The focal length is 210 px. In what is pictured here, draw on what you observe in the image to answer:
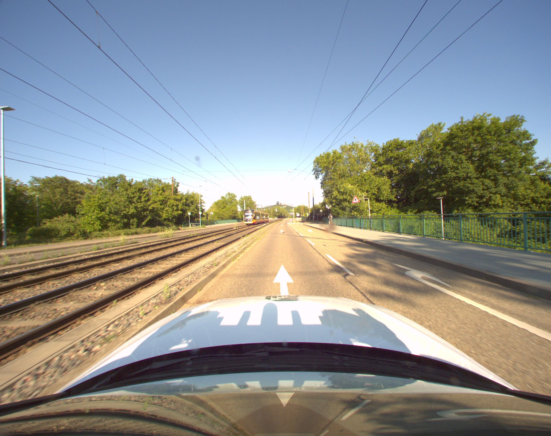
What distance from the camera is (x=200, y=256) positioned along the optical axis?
8.30 meters

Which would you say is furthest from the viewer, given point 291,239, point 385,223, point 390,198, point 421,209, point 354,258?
point 390,198

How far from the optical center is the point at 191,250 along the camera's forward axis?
10.4m

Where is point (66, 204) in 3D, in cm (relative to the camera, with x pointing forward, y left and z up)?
(4761, 4920, 278)

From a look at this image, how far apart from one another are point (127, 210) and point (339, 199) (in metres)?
28.4

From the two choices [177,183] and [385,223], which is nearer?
[385,223]

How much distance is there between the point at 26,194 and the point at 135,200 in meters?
32.4

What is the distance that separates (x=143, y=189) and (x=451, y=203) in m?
43.7

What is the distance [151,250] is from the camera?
1016cm

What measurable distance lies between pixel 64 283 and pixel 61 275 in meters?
1.04

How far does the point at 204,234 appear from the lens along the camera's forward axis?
21222 millimetres

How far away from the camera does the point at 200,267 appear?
5993 mm

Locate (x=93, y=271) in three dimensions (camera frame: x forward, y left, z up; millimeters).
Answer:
(6810, 6152, -1769)

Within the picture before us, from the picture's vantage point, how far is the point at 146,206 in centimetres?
2472

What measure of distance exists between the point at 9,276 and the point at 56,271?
3.30ft

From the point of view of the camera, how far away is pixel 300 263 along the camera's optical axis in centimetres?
669

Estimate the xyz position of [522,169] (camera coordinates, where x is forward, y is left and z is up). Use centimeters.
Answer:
(2385, -2814, 533)

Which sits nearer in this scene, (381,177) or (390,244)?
(390,244)

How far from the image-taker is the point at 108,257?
942 cm

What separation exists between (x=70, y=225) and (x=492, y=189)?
44.4m

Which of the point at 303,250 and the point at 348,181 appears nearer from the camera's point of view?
the point at 303,250

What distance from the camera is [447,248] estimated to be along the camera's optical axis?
26.3ft

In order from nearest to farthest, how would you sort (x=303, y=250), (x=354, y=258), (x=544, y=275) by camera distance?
(x=544, y=275) < (x=354, y=258) < (x=303, y=250)
